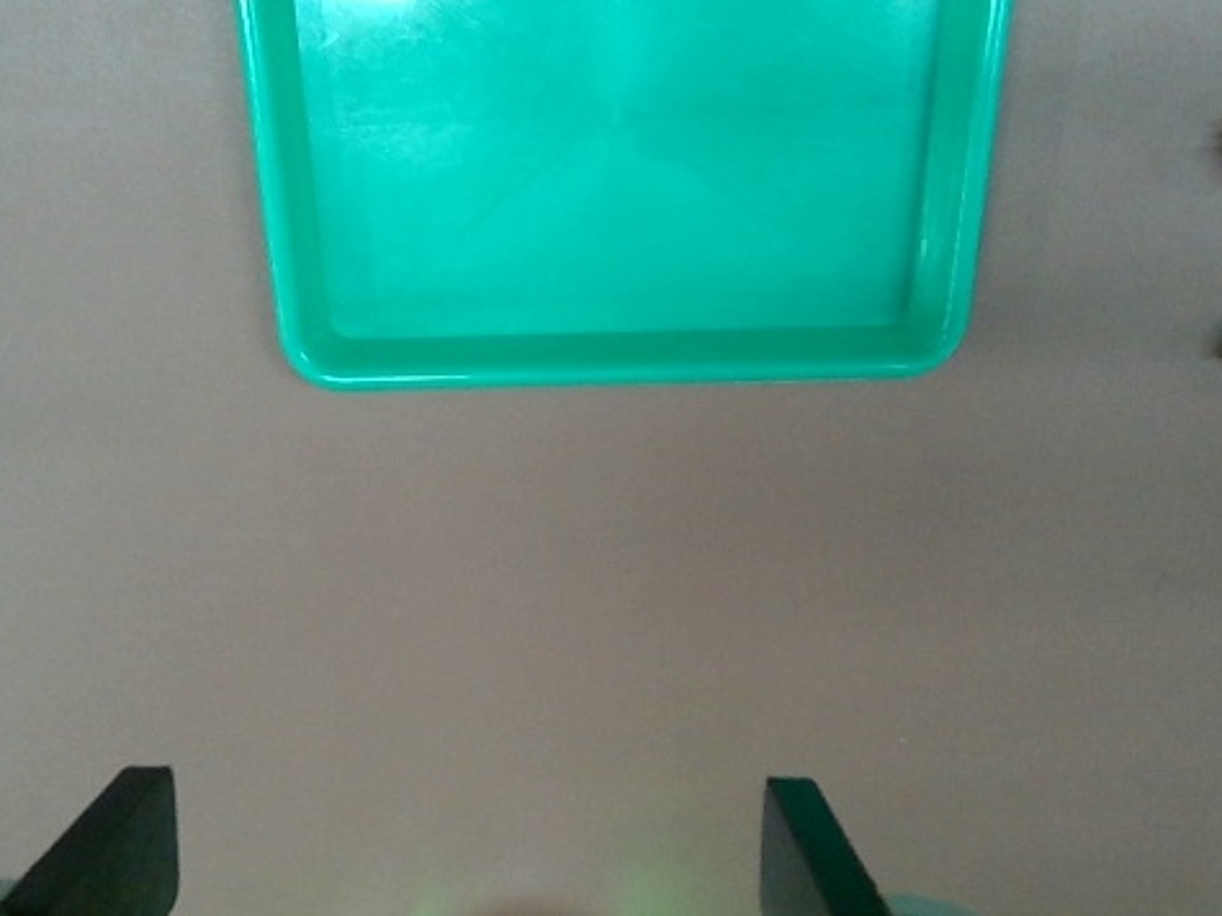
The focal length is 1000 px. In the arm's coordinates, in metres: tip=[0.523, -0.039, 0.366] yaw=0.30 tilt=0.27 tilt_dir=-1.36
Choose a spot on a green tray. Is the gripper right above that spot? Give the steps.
Green tray: pixel (616, 358)
Going straight down, the gripper lands at: (529, 325)
Error right in the picture ≈ 0.044 m
Error up in the picture ≈ -0.015 m
Picture right, in the arm's axes = (cos(yaw), sin(yaw)) = (cos(0.30), sin(0.30)) = (0.955, 0.296)
Picture up, in the arm's axes = (-sin(yaw), cos(yaw)) = (-0.296, 0.955)
Move = error right × picture right + error up × picture up = 0.044 × (0.955, 0.296) + (-0.015) × (-0.296, 0.955) = (0.046, -0.001) m
Target = tip + move = (0.523, -0.039) + (0.046, -0.001) = (0.569, -0.040) m
Distance to move = √(0.046² + (-0.001)²) = 0.046 m
Lined up (within 0.02 m)? 0.046 ≥ 0.02, so no
